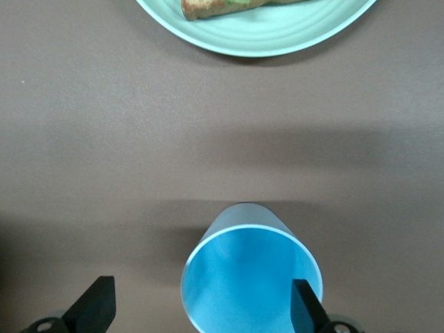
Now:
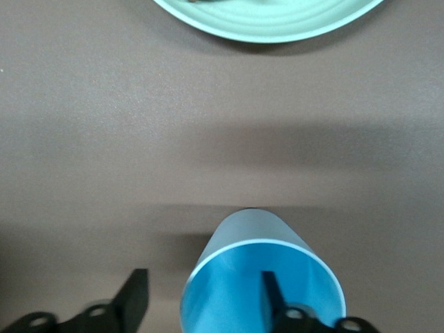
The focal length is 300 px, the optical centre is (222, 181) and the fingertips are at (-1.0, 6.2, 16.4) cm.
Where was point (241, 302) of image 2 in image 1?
[236, 286]
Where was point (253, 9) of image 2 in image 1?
[244, 26]
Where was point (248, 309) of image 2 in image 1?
[242, 292]
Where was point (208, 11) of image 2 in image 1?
[204, 29]
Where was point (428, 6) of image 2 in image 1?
[399, 22]
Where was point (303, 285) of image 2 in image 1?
[289, 270]
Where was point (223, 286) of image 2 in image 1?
[220, 272]
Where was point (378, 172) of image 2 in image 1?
[359, 170]
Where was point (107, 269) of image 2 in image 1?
[116, 259]
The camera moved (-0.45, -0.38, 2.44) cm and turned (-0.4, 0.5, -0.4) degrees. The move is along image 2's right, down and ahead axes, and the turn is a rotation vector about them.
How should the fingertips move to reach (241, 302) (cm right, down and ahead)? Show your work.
In image 1: (236, 286)
Lens distortion: small
Corrected for the turn = (236, 286) rotated by (0.4, -0.5, 0.4) degrees = (233, 284)
Shift in y = 284 − 302 = -18 px
Pixels from centre = 284 − 181 = 103 px
Depth = (focal length × move down − pixels from centre × move ahead) ÷ shift = (300 × (-0.38) − 103 × 2.44) ÷ (-18) = (-114 − 251.32) ÷ (-18) = -365.32 ÷ (-18) = 20.3 cm
Right of the camera = (x − centre x) × depth ÷ focal length = (241 − 222) × 20.3 ÷ 300 = 1.3 cm
Down from the camera = (y − centre y) × depth ÷ focal length = (302 − 181) × 20.3 ÷ 300 = 8.2 cm
Offset = (right, down, depth) − fingertips = (1.3, 8.2, 20.3) − (-1.0, 6.2, 16.4) = (2.3, 2.0, 3.9) cm
Between the fingers? no
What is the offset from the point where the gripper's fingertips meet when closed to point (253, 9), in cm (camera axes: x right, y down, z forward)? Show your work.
In image 1: (244, 26)
Lens distortion: small
Corrected for the turn = (244, 26) rotated by (0.4, -0.5, 0.4) degrees = (243, 24)
Shift in y = 24 − 9 = 15 px
Pixels from centre = 24 − 181 = -157 px
Depth = (focal length × move down − pixels from centre × move ahead) ÷ shift = (300 × (-0.38) − (-157) × 2.44) ÷ 15 = (-114 − (-383.08)) ÷ 15 = 269.08 ÷ 15 = 17.9 cm
Right of the camera = (x − centre x) × depth ÷ focal length = (253 − 222) × 17.9 ÷ 300 = 1.8 cm
Down from the camera = (y − centre y) × depth ÷ focal length = (9 − 181) × 17.9 ÷ 300 = -10.3 cm
Offset = (right, down, depth) − fingertips = (1.8, -10.3, 17.9) − (-1.0, 6.2, 16.4) = (2.8, -16.5, 1.5) cm
Between the fingers? no
